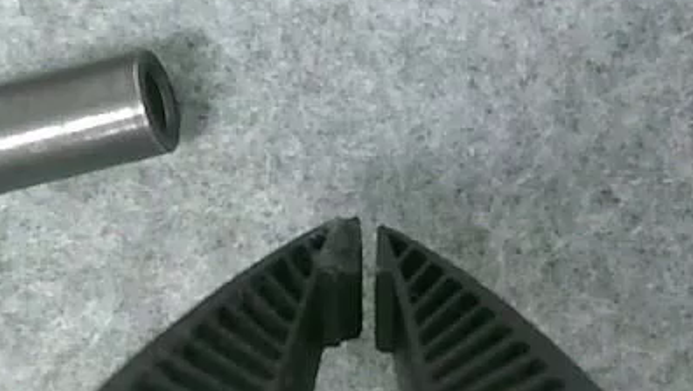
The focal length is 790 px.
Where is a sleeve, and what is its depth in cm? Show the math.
Pixel: (56, 121)
Opposite edges: (41, 74), (65, 178)
Size in pixels = √((65 - 41)² + (178 - 74)²) = 107 px
Physical size ≈ 1.7 cm
Distance = focal length · physical size / size in pixels = 790 · 1.7 / 107 = 12.6 cm
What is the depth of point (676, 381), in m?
0.14
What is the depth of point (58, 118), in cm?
12.5
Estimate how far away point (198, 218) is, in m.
0.14
